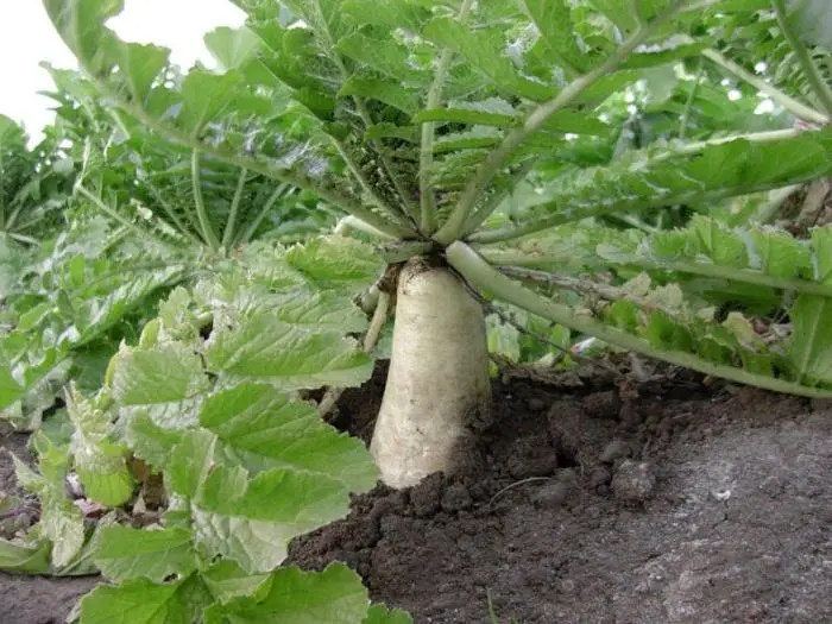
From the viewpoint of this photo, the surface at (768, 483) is 34.3 in away.
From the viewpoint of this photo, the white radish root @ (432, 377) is 38.8 in away.
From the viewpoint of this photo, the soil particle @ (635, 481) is 34.9 in away.
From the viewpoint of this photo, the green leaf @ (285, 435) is 29.0 in away.
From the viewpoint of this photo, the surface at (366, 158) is 38.2 in away.
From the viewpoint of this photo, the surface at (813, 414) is 37.0 in away.
